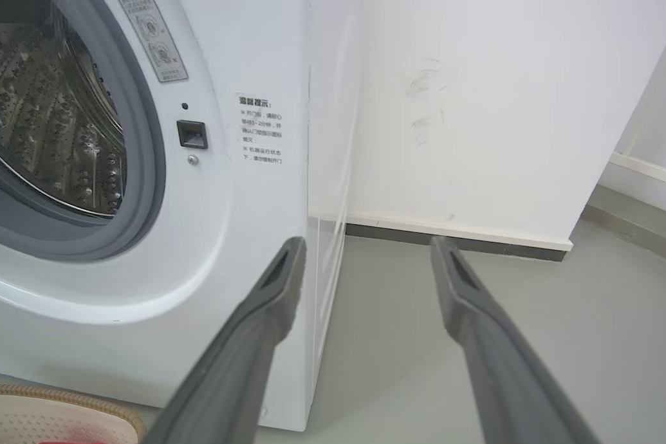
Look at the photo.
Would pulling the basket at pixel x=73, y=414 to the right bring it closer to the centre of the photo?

yes

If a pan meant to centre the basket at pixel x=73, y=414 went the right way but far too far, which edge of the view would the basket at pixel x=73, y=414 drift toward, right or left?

right

